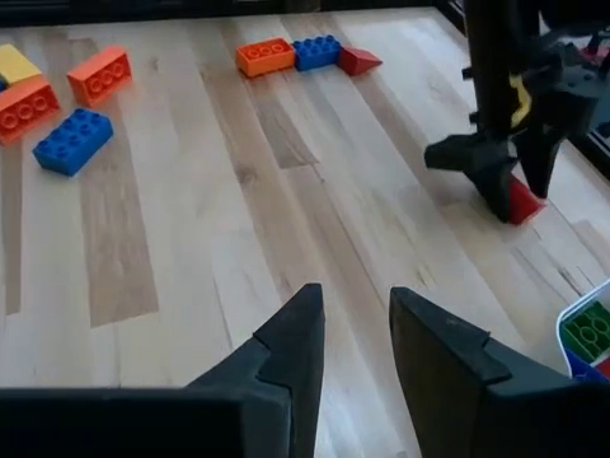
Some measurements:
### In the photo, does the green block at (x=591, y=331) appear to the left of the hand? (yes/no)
no

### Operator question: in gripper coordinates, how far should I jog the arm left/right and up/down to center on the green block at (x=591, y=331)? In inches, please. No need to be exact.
8 inches to the right / 5 inches down

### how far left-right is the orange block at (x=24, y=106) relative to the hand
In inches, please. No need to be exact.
11 inches to the left

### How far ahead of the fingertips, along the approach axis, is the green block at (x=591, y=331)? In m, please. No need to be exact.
0.17 metres

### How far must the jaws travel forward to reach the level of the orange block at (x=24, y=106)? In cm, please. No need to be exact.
29 centimetres

